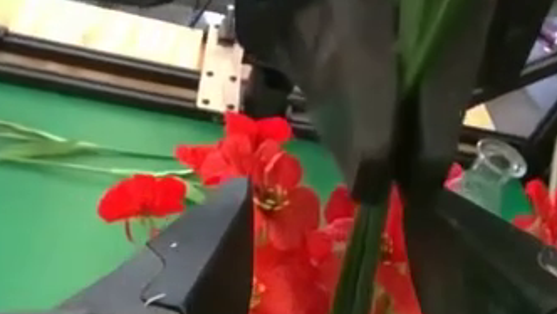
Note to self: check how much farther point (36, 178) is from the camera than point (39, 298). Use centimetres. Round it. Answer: 8cm
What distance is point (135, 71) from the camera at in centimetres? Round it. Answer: 66cm
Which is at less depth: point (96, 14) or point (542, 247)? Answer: point (542, 247)
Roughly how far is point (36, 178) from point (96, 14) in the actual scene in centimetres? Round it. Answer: 30cm
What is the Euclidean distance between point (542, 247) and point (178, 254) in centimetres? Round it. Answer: 5cm
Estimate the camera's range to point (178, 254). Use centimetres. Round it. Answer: 7cm
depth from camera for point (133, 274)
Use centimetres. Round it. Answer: 7cm
